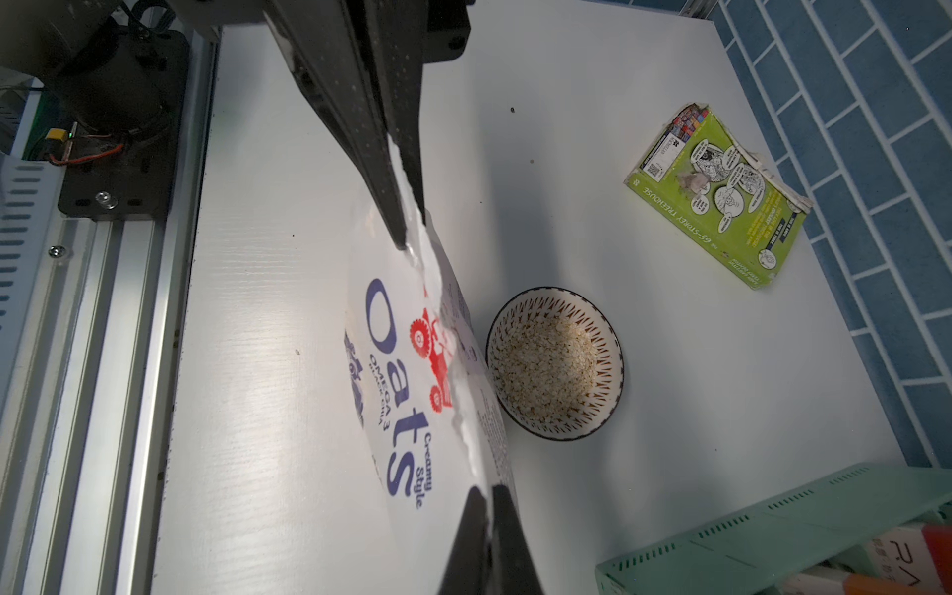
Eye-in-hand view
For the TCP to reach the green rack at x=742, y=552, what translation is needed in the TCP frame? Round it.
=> right by 8 inches, down by 7 inches, forward by 4 inches
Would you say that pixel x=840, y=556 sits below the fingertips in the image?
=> yes
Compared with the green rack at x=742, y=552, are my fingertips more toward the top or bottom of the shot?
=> top
